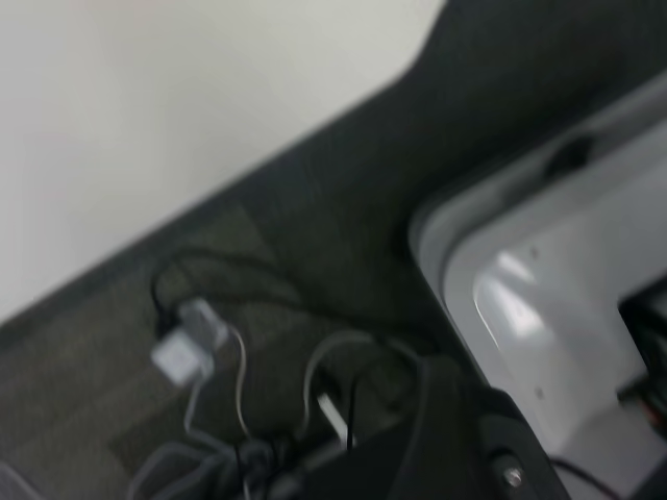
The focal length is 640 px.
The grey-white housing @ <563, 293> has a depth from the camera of 31 inches.
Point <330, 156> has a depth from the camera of 55 inches.
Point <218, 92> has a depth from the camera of 18 inches.
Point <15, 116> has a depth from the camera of 18 inches.
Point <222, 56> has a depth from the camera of 17 inches.
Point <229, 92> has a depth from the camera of 18 inches.
